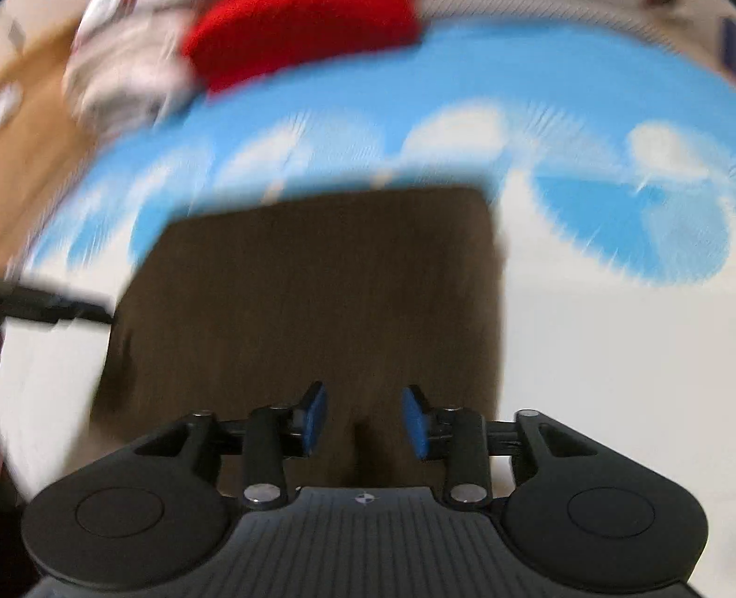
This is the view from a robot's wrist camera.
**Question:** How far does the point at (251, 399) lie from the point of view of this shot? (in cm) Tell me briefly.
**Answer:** The range from the camera to the point at (251, 399) is 20.0cm.

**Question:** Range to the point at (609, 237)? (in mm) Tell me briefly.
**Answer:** Along the camera's viewing axis, the point at (609, 237) is 232mm out.

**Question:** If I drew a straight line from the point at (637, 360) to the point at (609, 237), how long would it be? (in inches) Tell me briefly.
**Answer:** The distance separating the point at (637, 360) and the point at (609, 237) is roughly 4.3in.

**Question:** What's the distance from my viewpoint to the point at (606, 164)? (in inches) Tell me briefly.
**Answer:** The point at (606, 164) sits 11.0in from the camera.

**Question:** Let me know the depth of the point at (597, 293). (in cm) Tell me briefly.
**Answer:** Looking through the camera, the point at (597, 293) is about 20.9cm away.

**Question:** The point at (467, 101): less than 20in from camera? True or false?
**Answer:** true

